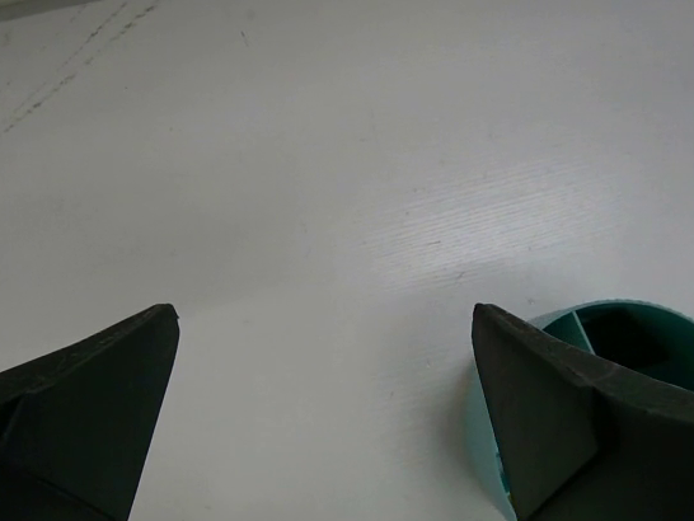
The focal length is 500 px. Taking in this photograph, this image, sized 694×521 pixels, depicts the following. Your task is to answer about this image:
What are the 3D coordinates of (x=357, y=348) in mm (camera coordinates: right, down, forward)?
(8, 63, 356)

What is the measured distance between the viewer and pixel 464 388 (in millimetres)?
352

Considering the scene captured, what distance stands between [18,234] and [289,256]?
20.7cm

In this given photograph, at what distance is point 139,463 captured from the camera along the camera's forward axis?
4.79 inches

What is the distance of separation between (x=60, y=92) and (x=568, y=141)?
40.8 centimetres

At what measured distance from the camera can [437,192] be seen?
0.381 m

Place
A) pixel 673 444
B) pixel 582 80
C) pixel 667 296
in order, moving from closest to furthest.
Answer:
pixel 673 444 < pixel 667 296 < pixel 582 80

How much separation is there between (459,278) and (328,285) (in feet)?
0.317

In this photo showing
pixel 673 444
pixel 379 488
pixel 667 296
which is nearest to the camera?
pixel 673 444

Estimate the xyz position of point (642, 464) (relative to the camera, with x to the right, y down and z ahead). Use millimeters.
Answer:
(40, 27, 67)

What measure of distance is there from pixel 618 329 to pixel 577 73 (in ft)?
0.725

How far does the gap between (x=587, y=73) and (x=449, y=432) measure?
30.5 cm

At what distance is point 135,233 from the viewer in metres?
0.371

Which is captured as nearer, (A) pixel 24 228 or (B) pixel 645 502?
(B) pixel 645 502

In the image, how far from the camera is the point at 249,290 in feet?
1.194

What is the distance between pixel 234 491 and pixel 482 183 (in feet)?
0.938

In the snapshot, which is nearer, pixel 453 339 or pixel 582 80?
pixel 453 339

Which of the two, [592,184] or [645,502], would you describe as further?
[592,184]

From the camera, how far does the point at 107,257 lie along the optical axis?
0.367 m

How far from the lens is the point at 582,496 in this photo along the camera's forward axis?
8.4 centimetres

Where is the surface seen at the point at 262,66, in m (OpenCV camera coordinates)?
(-0.069, -0.157, 0.401)

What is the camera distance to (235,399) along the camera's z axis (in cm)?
34.8

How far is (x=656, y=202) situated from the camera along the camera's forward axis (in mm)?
382
